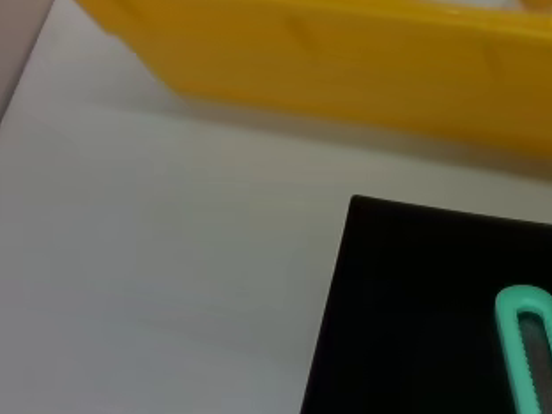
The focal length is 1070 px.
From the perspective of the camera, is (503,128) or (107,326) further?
(107,326)

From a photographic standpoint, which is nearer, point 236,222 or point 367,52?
point 367,52

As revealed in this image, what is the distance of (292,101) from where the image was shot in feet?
1.352

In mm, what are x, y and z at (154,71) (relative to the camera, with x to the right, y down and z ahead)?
(-47, -53, 422)

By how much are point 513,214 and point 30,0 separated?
0.758 feet

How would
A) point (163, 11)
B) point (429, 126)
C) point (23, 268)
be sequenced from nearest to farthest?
1. point (163, 11)
2. point (429, 126)
3. point (23, 268)

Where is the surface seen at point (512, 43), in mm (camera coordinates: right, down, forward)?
(64, -44, 287)

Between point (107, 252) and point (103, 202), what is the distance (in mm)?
21

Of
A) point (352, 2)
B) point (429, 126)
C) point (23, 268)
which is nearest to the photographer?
point (352, 2)

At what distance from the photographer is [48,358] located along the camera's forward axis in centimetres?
42.6

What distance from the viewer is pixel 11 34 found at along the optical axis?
467mm

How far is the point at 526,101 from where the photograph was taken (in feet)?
1.100

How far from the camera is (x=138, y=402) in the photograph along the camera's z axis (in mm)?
408

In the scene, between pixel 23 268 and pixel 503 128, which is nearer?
pixel 503 128

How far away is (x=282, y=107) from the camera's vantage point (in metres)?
0.424

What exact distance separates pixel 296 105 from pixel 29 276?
12.7cm

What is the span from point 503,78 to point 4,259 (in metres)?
0.226

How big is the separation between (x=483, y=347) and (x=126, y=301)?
0.622ft

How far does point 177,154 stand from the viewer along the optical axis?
440 mm

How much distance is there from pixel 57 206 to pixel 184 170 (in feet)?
0.182

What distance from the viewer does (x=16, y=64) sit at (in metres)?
0.475

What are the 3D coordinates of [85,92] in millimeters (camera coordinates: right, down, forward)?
(-81, -49, 464)

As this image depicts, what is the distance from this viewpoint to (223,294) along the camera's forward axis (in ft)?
1.353
